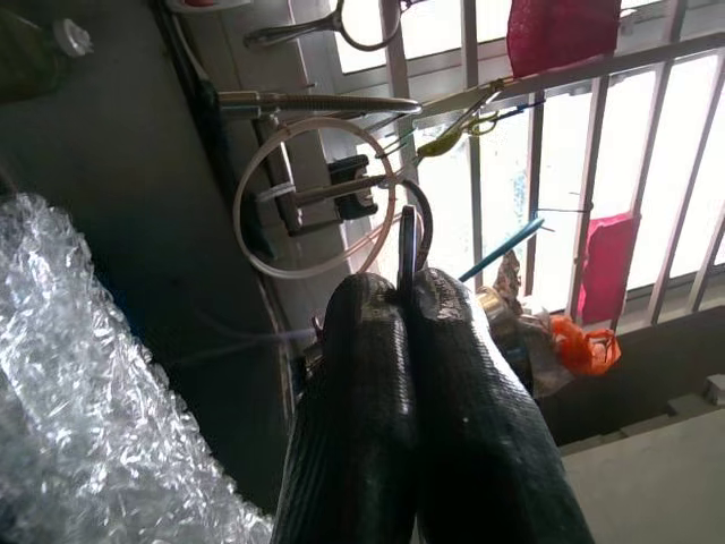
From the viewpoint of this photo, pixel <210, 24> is 509 millimetres away.
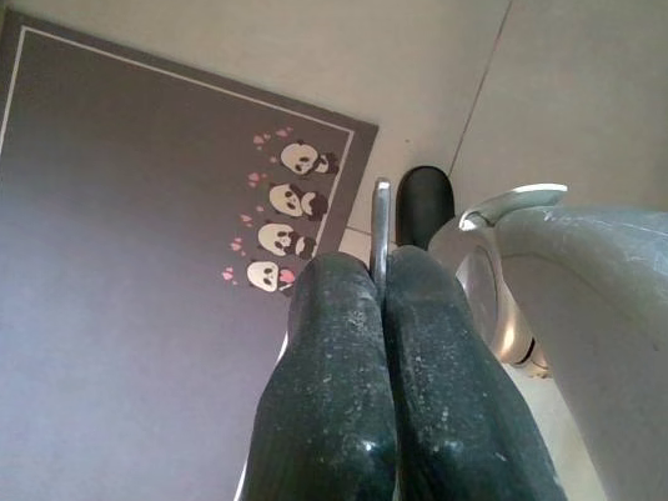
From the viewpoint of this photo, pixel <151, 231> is 646 millimetres away.
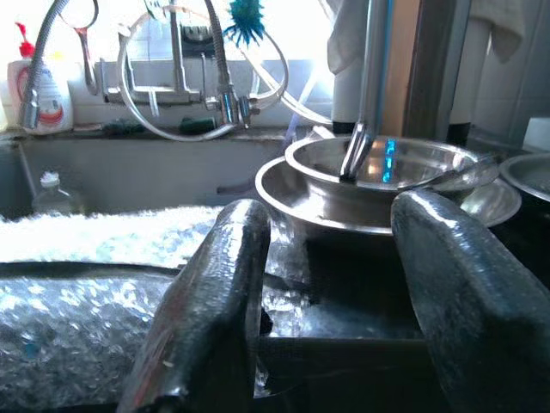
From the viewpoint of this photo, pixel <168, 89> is 620 millimetres away.
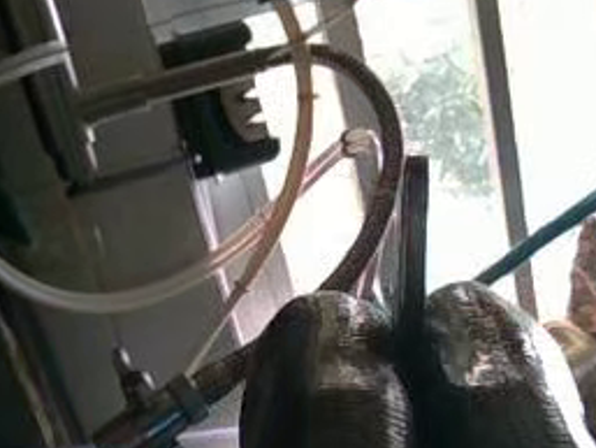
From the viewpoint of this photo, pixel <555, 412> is 71 millimetres away.
